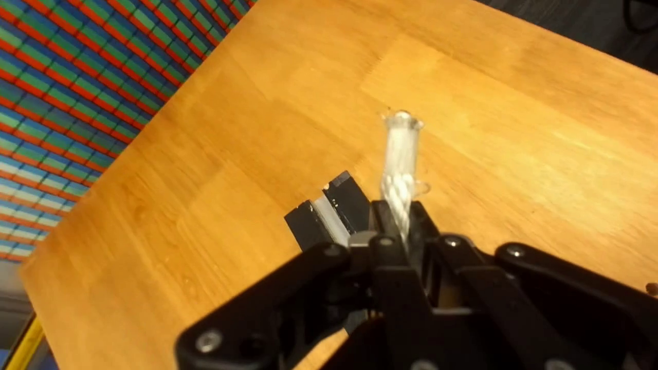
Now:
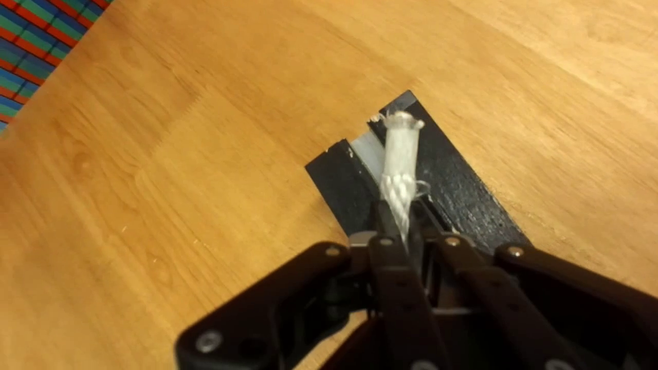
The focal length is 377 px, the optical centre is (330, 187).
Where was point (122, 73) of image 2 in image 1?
[171, 151]
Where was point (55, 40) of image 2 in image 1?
[119, 120]
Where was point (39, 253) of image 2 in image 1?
[107, 277]
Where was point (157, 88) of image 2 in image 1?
[194, 161]
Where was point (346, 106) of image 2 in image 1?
[317, 174]
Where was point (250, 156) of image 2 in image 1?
[254, 208]
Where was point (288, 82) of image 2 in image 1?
[281, 157]
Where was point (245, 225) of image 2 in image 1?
[249, 255]
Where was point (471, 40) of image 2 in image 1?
hidden
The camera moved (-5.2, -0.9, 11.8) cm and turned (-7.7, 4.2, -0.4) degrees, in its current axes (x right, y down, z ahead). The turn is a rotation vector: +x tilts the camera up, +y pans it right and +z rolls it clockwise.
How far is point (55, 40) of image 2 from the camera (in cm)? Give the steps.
Match in image 1: (119, 120)
Lens distortion: small
Corrected for the turn = (119, 120) rotated by (7.7, -4.2, 0.4) degrees = (73, 60)
Disparity in y = 60 - 40 = 20 px
Pixels from centre = 60 - 187 = -127 px
Depth = (focal length × move down - pixels from centre × move ahead) / disparity = (377 × (-0.9) - (-127) × 11.8) / 20 = (-339.3 - (-1498.6)) / 20 = 1159.3 / 20 = 58.0 cm
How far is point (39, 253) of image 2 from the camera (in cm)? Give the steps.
Match in image 1: (107, 277)
Lens distortion: small
Corrected for the turn = (107, 277) rotated by (7.7, -4.2, 0.4) degrees = (73, 226)
Disparity in x = 73 - 39 = 34 px
Pixels from centre = 73 - 330 = -257 px
Depth = (focal length × move right - pixels from centre × move ahead) / disparity = (377 × (-5.2) - (-257) × 11.8) / 34 = (-1960.4 - (-3032.6)) / 34 = 1072.2 / 34 = 31.5 cm
